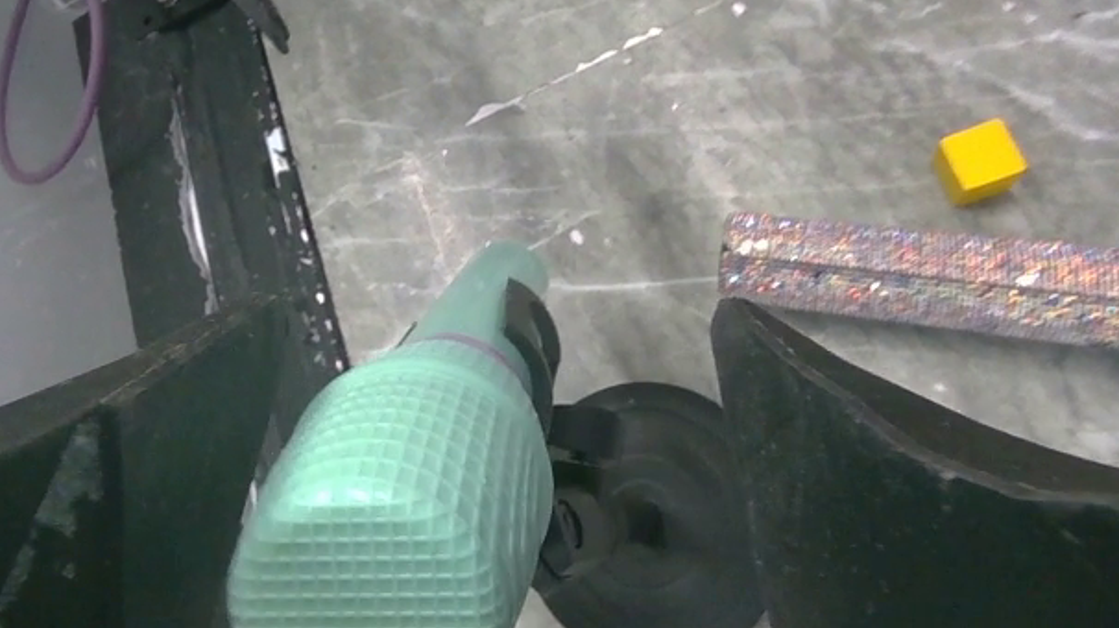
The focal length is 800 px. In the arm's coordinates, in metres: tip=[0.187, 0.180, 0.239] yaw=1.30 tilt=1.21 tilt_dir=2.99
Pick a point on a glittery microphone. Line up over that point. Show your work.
Glittery microphone: at (1110, 300)
Going straight down, the gripper lands at: (662, 409)
Offset right in the image: about 0.168 m
Offset up in the image: about 0.033 m
Image right, in the arm's axes = (cos(yaw), sin(yaw)) = (cos(1.30), sin(1.30)) = (0.267, 0.964)
Image up, in the arm's axes = (-sin(yaw), cos(yaw)) = (-0.964, 0.267)
Move = offset right * image right + offset up * image up = 0.168 * (0.267, 0.964) + 0.033 * (-0.964, 0.267) = (0.013, 0.171) m
New position = tip + move = (0.187, 0.180) + (0.013, 0.171) = (0.200, 0.351) m
Length of the move = sqrt(0.013^2 + 0.171^2) = 0.171 m
Lined up already (within 0.02 m)? 0.171 >= 0.02, so no
